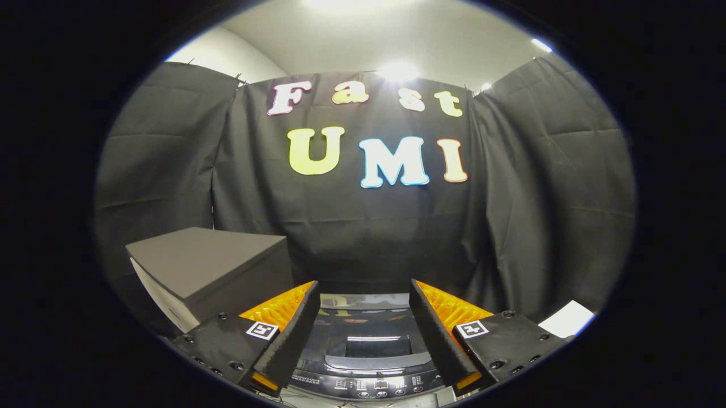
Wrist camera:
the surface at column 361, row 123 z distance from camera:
958mm
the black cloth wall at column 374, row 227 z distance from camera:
936mm
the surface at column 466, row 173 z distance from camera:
976mm
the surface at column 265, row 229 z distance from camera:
911mm
